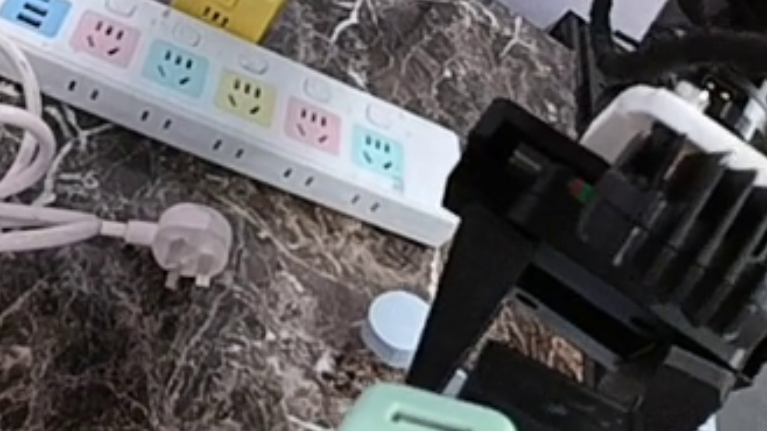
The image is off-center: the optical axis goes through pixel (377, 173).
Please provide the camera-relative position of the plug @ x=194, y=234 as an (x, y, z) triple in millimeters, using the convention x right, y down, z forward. (-84, 27, 358)
